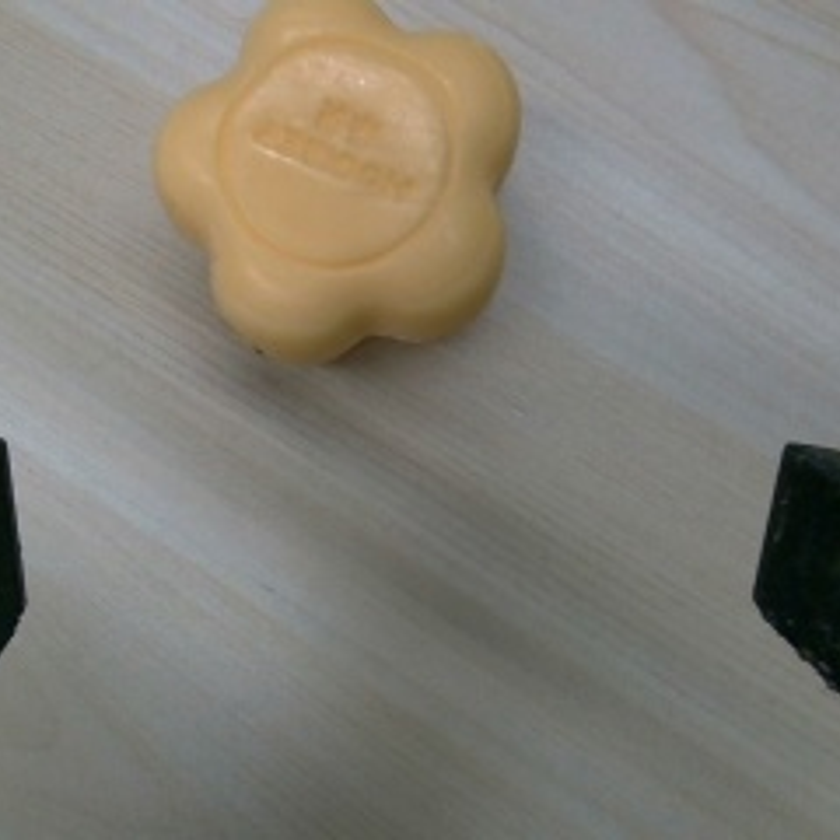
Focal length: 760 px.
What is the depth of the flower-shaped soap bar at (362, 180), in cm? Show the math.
Actual size ~ 5.8 cm
Edge pixels: (159, 180), (498, 180)
Size in the image = 498 - 159 = 339 px
Depth = focal length * actual size / size in the image = 760 * 5.8 / 339 = 13.0 cm
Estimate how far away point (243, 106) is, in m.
0.126
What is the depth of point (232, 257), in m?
0.127
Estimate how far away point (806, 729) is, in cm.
14.7
